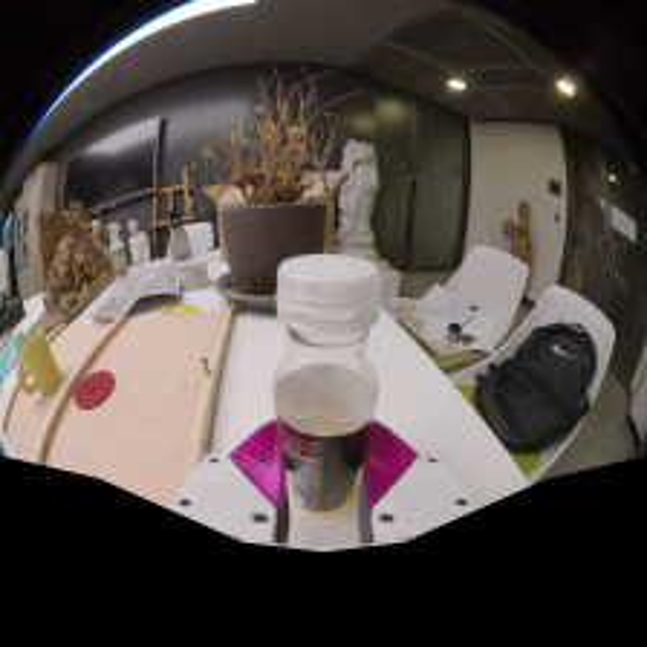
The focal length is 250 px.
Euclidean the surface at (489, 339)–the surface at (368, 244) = 1684 mm
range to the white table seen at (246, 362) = 344 mm
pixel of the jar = (324, 376)
